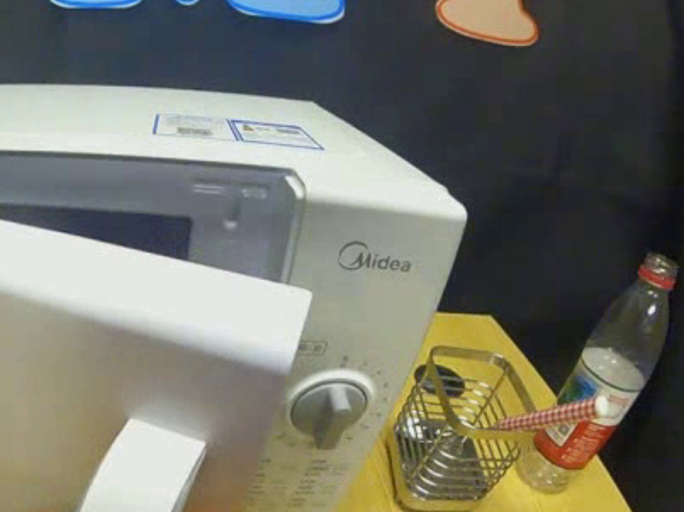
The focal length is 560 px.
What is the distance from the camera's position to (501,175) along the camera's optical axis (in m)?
0.732

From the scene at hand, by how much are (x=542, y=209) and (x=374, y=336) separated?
0.592 meters

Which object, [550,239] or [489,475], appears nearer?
[489,475]

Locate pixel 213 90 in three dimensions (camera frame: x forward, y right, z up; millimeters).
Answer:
(631, -140, 229)

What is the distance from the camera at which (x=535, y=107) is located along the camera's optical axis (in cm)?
71.4

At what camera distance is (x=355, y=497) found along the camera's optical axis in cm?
35.1

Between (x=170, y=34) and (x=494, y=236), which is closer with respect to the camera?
(x=170, y=34)

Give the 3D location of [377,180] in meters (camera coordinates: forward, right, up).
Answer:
(0.226, 0.016, 0.034)

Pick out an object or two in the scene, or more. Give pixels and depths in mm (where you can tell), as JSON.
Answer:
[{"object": "plastic bottle", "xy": [605, 375]}, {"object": "white microwave", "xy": [367, 231], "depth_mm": 216}, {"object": "wire mesh holder", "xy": [452, 434]}]

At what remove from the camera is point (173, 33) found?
58.8 centimetres

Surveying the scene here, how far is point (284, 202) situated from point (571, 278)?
0.680 m

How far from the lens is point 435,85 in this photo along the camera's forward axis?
690mm

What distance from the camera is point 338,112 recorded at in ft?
2.230

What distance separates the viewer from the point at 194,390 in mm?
115

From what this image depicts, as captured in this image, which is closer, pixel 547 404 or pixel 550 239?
pixel 547 404

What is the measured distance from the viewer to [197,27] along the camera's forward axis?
0.595m

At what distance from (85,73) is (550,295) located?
2.333ft

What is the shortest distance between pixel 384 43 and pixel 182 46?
0.249 metres
